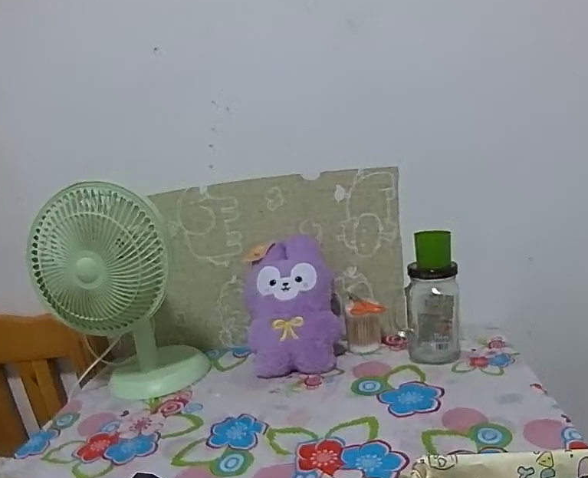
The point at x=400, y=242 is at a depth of 76.2 cm.
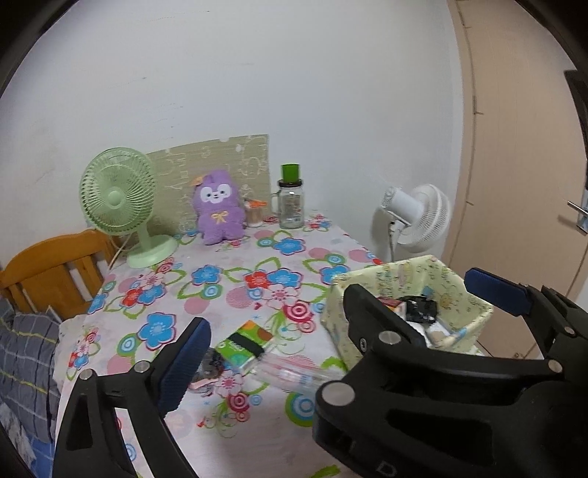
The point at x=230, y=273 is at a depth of 47.9 cm.
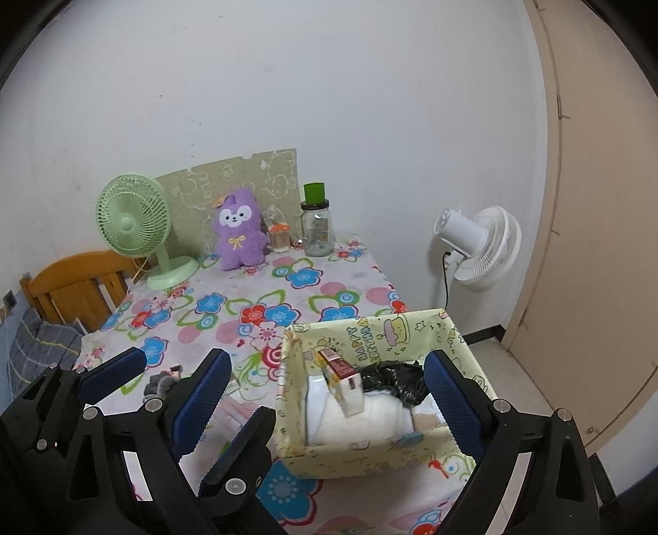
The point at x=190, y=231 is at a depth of 70.2 cm.
